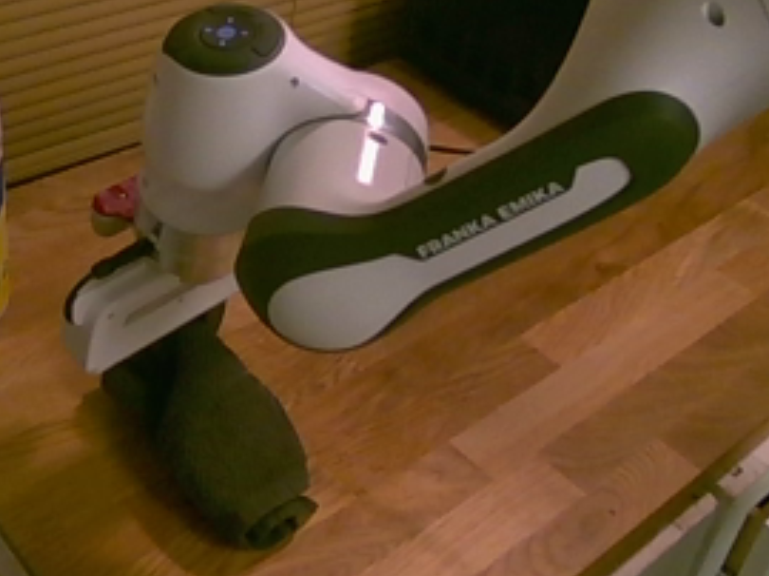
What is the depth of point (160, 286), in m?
0.758
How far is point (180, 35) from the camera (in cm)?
66.4
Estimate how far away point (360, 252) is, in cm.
59.4
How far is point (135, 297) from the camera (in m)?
0.746
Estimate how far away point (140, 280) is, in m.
0.748
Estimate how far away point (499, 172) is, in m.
0.561
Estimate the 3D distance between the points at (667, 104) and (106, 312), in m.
0.372
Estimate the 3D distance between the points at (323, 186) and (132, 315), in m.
0.200
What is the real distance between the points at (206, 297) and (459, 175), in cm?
28.8
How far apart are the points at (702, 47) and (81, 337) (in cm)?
42.8
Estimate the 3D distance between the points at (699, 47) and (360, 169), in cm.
19.1
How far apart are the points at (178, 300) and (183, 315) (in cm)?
2.2
